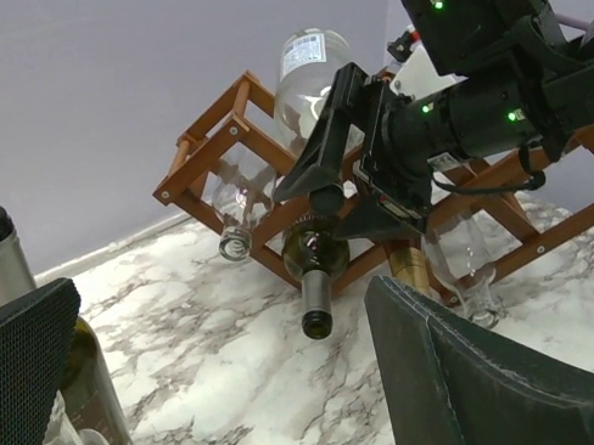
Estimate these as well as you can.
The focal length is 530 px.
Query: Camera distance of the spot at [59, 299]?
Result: 130 millimeters
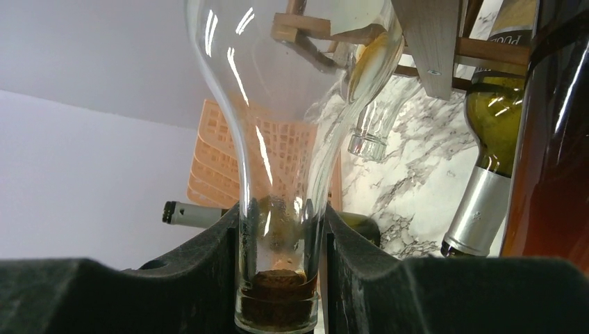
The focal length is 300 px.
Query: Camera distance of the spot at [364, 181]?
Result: 503 millimeters
